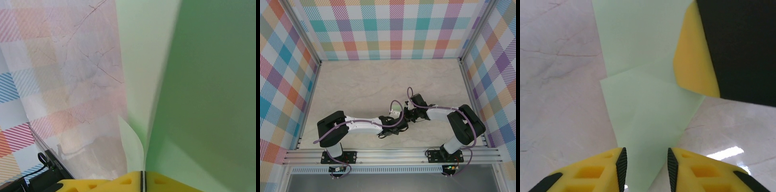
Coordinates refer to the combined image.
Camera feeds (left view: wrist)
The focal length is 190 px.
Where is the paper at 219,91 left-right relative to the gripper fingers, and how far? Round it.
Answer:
3 centimeters right
